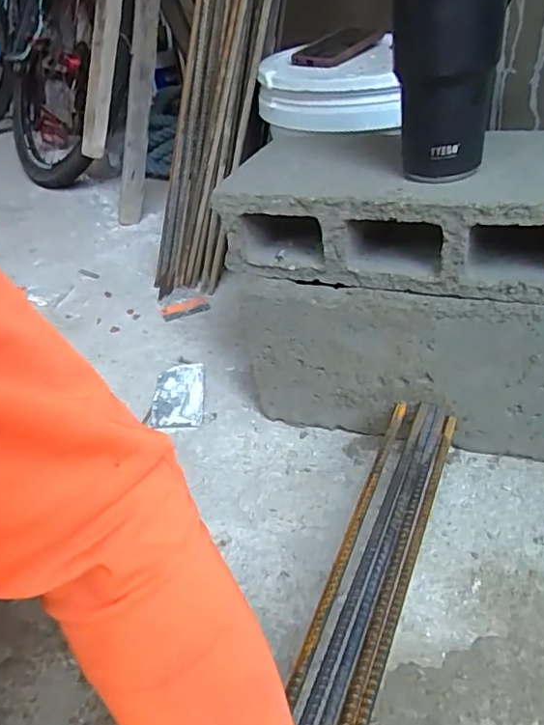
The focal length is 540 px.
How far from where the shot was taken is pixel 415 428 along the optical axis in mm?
570

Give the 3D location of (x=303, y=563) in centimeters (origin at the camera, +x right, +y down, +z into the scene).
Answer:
(3.3, 20.7, 55.0)

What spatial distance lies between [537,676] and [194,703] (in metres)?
0.367

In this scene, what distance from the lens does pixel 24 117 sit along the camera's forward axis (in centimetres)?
200.2

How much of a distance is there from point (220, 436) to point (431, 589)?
316 millimetres

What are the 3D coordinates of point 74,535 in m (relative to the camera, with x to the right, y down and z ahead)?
(-0.071, 0.063, 0.194)

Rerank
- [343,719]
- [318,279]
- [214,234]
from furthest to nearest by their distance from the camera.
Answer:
1. [214,234]
2. [318,279]
3. [343,719]

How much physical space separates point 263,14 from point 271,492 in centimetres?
68.7

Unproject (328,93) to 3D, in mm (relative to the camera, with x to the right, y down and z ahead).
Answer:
(72, -348, 722)

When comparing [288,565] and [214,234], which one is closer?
[288,565]

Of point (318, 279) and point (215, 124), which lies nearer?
point (318, 279)

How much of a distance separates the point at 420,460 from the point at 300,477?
0.155 meters

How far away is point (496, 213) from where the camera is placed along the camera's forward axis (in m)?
0.470

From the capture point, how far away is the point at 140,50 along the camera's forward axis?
1135mm

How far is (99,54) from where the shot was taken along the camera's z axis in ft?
3.604

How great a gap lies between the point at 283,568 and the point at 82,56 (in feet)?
5.321

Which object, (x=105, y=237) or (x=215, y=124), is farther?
(x=105, y=237)

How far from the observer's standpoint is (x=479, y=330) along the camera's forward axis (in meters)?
0.529

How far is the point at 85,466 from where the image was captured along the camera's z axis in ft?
0.617

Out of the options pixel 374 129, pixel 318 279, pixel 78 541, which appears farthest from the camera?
pixel 374 129

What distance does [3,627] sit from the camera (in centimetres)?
51.2

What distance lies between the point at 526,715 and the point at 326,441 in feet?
1.120

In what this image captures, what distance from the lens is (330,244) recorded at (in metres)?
0.556
